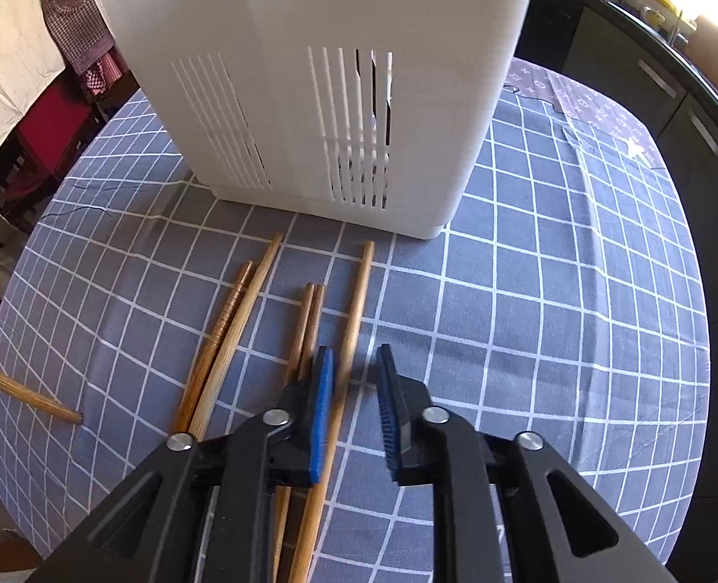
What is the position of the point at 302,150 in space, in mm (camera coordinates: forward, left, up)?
(109, 21, 53)

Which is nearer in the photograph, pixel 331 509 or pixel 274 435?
pixel 274 435

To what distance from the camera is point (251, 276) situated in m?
0.15

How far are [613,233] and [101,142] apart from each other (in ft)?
1.47

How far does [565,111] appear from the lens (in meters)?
0.20

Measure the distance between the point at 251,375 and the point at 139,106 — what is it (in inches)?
12.19

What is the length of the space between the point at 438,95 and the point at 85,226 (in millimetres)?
252

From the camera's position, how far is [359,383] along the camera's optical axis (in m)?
0.13

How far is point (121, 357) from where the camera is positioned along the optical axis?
0.13 m

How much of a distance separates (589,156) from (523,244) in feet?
0.41

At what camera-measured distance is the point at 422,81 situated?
0.07 m

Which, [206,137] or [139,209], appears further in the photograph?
[139,209]

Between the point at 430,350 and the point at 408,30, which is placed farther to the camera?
the point at 430,350

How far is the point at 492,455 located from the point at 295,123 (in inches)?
4.75

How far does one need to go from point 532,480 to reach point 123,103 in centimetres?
154.3

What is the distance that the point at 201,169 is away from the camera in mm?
137

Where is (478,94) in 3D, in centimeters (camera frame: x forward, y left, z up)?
(6.8, -3.3, 5.3)

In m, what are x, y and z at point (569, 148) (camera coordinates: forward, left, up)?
(0.179, -0.161, 0.106)

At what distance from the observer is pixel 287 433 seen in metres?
0.07

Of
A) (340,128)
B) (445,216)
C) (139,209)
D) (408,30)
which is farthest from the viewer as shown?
(139,209)

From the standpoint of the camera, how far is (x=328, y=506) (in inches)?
4.28

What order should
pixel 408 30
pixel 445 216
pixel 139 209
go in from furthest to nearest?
pixel 139 209
pixel 445 216
pixel 408 30

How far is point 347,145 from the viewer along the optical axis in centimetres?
10.1
